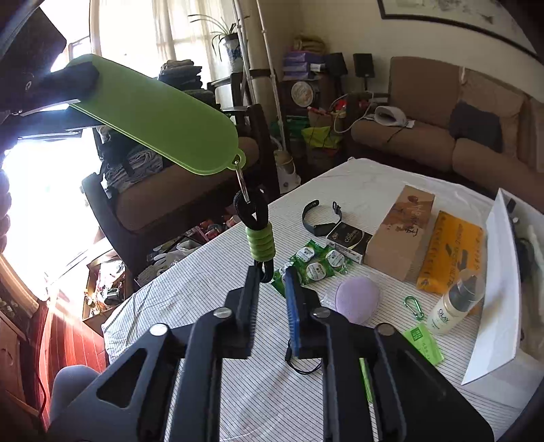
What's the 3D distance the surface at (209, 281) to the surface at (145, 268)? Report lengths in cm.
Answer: ~66.3 cm
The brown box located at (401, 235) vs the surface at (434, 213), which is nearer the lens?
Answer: the brown box located at (401, 235)
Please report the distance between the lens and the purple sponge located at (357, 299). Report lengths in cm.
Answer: ~25.3 cm
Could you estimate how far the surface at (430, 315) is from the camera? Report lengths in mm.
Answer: ~205 mm
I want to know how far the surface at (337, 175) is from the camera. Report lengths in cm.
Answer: ~57.3 cm
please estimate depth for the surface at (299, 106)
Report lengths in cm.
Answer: ~167.2 cm
